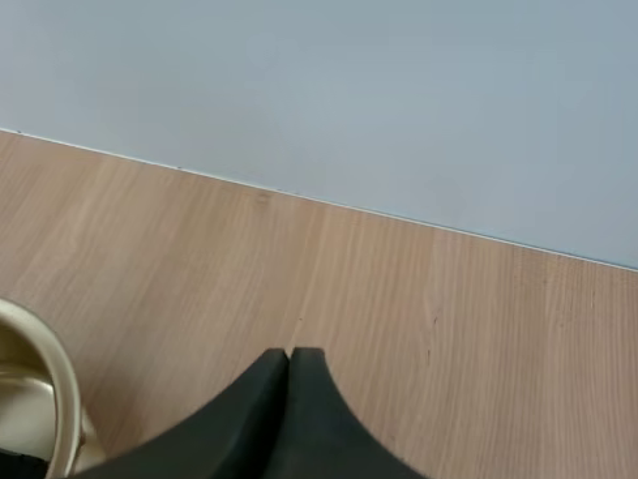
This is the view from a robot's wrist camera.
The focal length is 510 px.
Of pixel <251, 67> and pixel <45, 81>, the more remote from the camera is pixel <45, 81>.
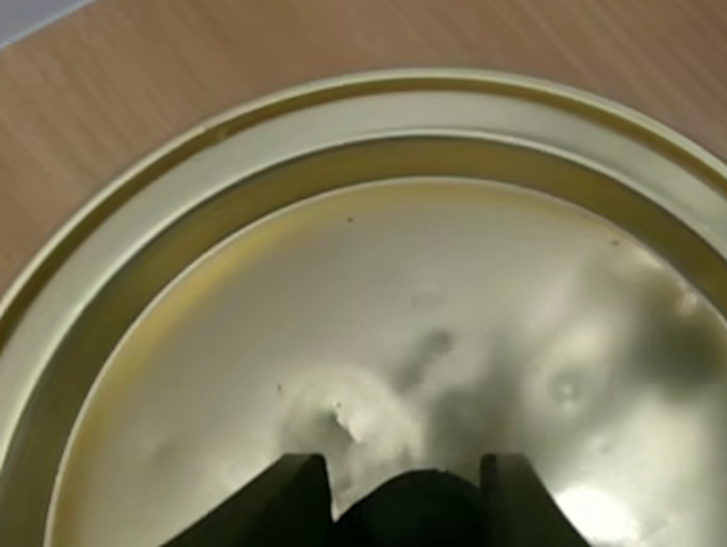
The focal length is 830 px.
Of pixel <725, 121> and pixel <79, 537>, the more remote from the camera is pixel <725, 121>.
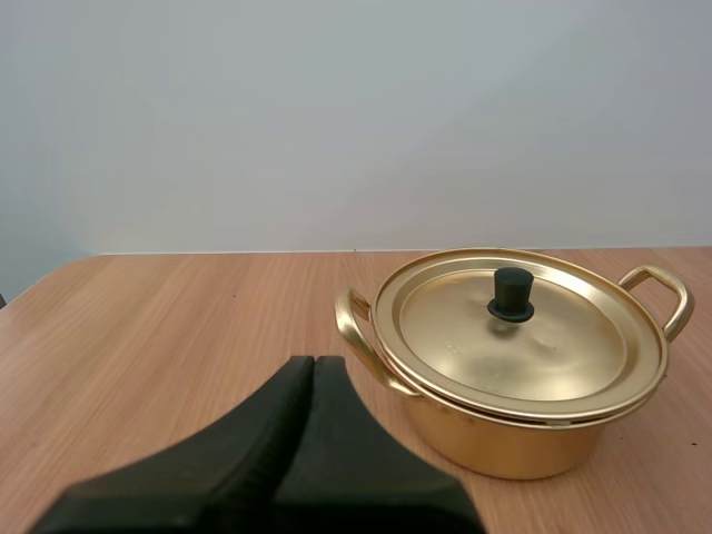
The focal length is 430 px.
Of pixel <402, 327> and pixel <72, 190>, the more remote from the camera is pixel <72, 190>.
